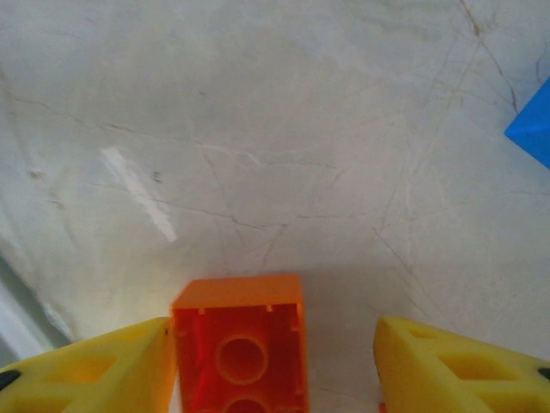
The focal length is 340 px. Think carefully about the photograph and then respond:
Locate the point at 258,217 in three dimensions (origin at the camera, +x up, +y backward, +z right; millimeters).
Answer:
(-3, -99, -4)

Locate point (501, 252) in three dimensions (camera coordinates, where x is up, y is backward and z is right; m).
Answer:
(-0.013, -0.098, 0.067)

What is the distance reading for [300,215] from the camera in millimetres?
99

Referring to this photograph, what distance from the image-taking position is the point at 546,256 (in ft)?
0.320

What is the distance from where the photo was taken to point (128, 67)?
9.5 centimetres

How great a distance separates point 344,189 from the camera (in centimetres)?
9.7

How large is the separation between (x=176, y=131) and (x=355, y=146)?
2.02 inches

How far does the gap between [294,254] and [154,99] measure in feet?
0.198

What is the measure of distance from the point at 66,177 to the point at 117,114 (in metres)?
0.024

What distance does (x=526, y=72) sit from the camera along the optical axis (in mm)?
92

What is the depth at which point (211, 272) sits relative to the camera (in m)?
0.101

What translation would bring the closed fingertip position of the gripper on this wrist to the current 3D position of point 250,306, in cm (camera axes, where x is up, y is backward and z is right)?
(0.9, 0.5, -0.7)

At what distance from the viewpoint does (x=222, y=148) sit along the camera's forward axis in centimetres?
9.7

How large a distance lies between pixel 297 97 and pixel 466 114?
0.047 metres

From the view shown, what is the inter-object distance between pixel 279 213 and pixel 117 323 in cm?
6.1

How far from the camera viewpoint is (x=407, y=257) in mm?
99

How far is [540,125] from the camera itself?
0.267 ft

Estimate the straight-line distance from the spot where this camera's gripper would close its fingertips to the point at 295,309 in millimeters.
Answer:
12

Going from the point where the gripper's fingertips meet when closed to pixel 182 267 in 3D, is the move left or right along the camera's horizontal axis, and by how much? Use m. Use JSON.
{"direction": "left", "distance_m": 0.028}

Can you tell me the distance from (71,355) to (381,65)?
0.103 meters

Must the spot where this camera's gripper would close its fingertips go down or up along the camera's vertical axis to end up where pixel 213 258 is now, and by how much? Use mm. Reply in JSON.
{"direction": "up", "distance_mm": 20}

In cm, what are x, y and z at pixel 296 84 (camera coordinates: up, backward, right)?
(3.4, -9.4, 0.7)
